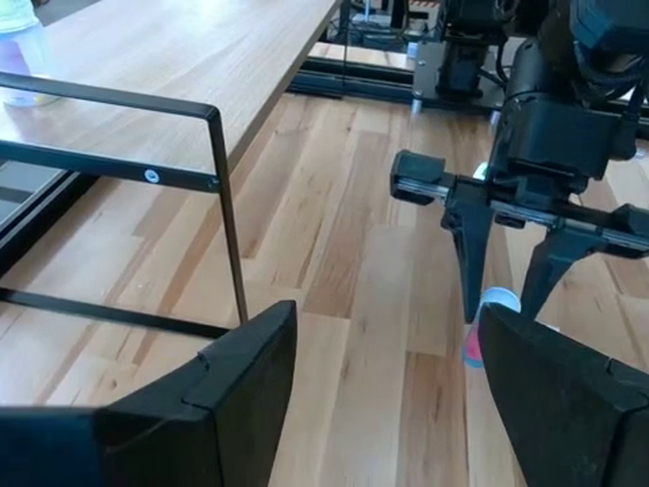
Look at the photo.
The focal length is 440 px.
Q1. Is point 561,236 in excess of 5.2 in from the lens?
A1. Yes

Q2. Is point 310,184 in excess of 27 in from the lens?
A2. No

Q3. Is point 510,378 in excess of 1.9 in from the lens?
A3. Yes

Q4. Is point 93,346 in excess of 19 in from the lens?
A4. No

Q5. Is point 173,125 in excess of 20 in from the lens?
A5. No

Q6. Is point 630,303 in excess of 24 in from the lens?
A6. No

